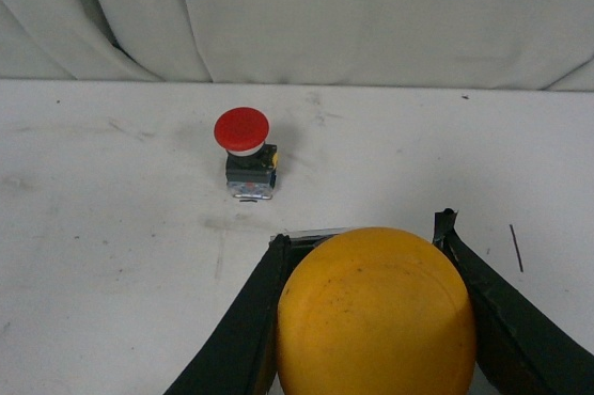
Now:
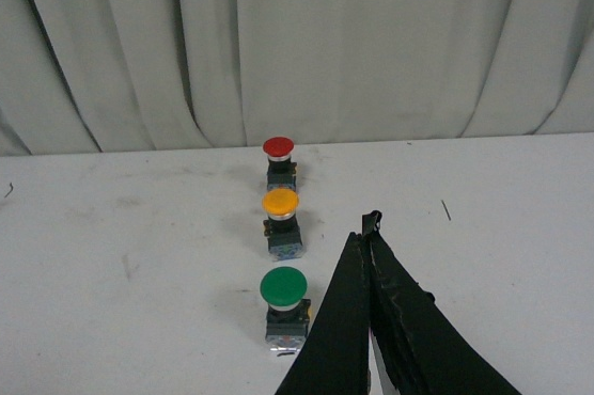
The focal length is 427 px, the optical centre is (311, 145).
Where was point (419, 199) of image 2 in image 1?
[475, 216]
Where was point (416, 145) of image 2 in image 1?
[477, 100]
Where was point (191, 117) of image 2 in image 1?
[111, 43]
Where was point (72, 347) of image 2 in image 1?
out of view
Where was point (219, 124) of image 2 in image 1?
[161, 52]
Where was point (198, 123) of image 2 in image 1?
[126, 49]
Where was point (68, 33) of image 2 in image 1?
out of view
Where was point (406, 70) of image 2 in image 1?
out of view
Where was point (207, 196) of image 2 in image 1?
[137, 183]
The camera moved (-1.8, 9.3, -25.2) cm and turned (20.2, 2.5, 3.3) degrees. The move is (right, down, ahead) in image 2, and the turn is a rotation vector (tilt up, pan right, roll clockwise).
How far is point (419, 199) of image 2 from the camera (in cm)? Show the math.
Same point in image 1: (475, 216)
Lens distortion: small
Without the rotation = (475, 216) rotated by (-20.2, -2.5, -3.3) degrees = (482, 374)
Parallax in y = 374 − 199 = 175 px
Pixels from centre = 374 − 145 = 229 px
Depth = (focal length × move down − pixels from centre × move ahead) / parallax = (427 × 9.3 − 229 × (-25.2)) / 175 = (3971.1 − (-5770.8)) / 175 = 9741.9 / 175 = 55.7 cm
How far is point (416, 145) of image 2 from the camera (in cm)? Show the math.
Same point in image 1: (477, 100)
Lens distortion: small
Without the rotation = (477, 100) rotated by (-20.2, -2.5, -3.3) degrees = (461, 243)
Parallax in y = 243 − 145 = 98 px
Pixels from centre = 243 − 145 = 98 px
Depth = (focal length × move down − pixels from centre × move ahead) / parallax = (427 × 9.3 − 98 × (-25.2)) / 98 = (3971.1 − (-2469.6)) / 98 = 6440.7 / 98 = 65.7 cm
